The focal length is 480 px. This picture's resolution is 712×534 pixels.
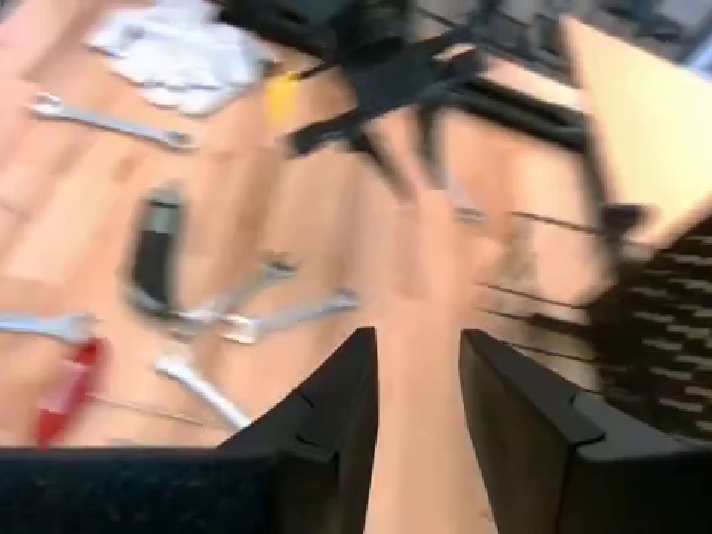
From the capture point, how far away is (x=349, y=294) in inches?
17.20

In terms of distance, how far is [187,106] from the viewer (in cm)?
50.8

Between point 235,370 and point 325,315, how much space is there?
9.1cm

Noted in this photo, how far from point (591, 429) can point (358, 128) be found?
1.159ft

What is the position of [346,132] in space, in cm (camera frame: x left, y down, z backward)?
(0.7, -10.7, -38.4)

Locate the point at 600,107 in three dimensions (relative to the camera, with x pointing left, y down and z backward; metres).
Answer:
(-0.439, -0.287, -0.844)

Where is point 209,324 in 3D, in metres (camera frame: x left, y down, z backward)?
(0.116, 0.046, -0.386)

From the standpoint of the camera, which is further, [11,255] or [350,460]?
[11,255]

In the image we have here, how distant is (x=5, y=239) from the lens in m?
0.374

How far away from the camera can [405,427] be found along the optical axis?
38.5 cm

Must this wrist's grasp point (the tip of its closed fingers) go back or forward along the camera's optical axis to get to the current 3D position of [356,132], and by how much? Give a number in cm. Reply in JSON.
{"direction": "forward", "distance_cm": 28.1}

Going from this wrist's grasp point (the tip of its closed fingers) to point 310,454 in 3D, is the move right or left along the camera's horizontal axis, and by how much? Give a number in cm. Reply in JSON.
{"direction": "left", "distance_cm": 2.0}

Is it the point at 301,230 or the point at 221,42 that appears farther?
the point at 221,42

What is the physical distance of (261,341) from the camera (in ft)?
1.280

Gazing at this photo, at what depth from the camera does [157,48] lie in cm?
53.0

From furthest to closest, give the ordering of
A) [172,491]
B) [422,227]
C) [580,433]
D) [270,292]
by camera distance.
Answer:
[422,227], [270,292], [580,433], [172,491]

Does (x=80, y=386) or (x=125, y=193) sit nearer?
(x=80, y=386)

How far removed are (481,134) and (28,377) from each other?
57.0cm

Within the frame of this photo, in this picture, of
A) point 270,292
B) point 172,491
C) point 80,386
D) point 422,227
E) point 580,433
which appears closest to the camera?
point 172,491

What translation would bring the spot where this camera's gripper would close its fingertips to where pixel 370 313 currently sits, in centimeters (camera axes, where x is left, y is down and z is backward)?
(0.2, 2.3, -32.9)

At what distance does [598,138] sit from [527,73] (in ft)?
0.528

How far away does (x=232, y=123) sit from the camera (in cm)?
51.7

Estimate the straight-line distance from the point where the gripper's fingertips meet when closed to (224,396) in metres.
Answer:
0.283

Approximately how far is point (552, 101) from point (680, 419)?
1.860 ft

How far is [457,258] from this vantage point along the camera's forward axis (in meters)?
0.510

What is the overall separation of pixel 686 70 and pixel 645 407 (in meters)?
1.107

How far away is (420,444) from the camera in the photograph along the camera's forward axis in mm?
381
